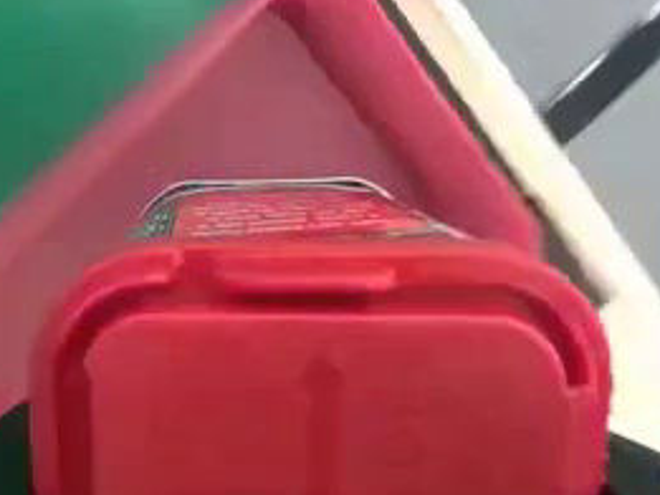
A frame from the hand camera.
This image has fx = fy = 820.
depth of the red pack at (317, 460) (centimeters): 6.9
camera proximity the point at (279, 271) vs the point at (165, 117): point at (279, 271)
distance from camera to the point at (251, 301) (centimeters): 6.9
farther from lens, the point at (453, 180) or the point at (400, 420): point at (453, 180)
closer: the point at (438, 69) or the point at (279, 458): point at (279, 458)
